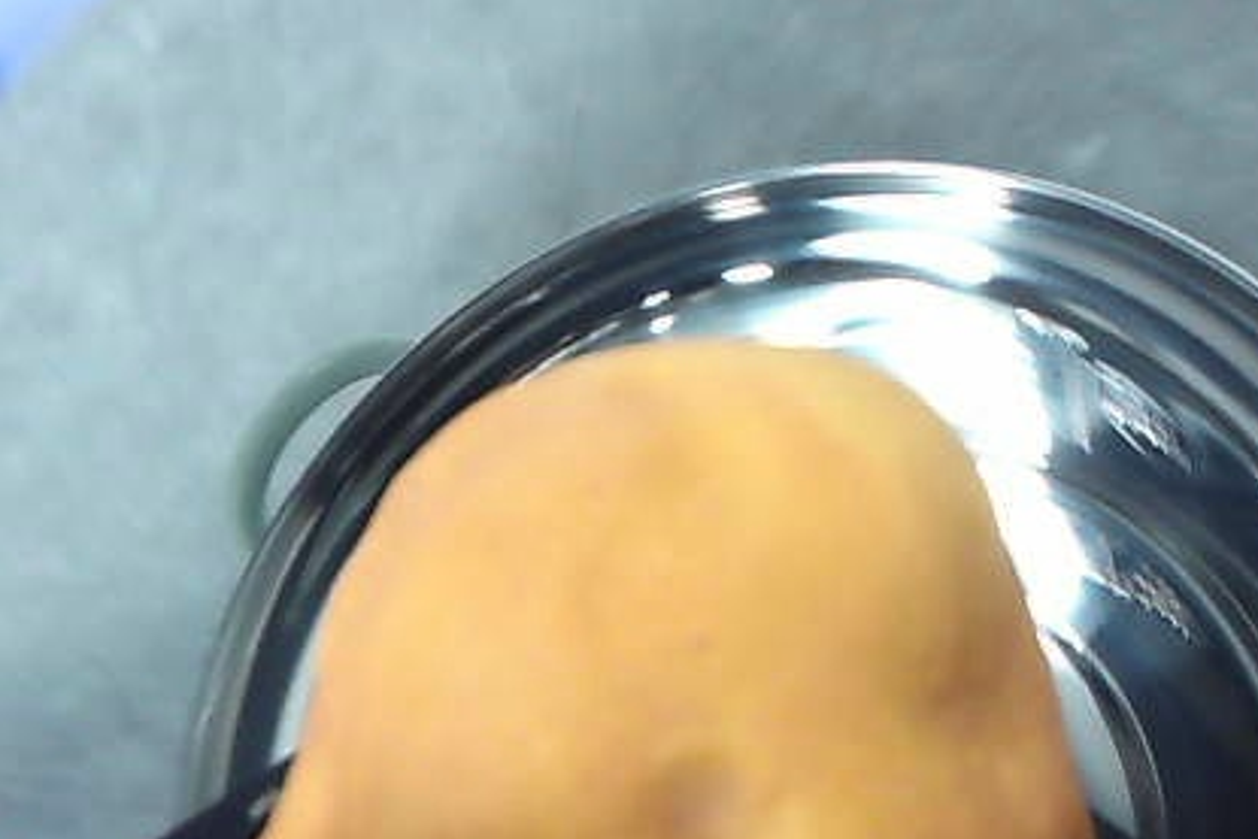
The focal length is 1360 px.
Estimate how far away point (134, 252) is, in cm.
57.5
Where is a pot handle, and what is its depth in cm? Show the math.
Pixel: (250, 489)
Opposite edges: (238, 503), (364, 341)
Size in pixels = √((364 − 238)² + (503 − 341)²) = 205 px
True size ≈ 7.5 cm
Distance = focal length × true size ÷ size in pixels = 1360 × 7.5 ÷ 205 = 49.8 cm
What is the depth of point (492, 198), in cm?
51.5
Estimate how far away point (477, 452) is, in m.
0.095
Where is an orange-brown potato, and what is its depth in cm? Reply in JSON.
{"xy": [680, 828], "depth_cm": 7.9}
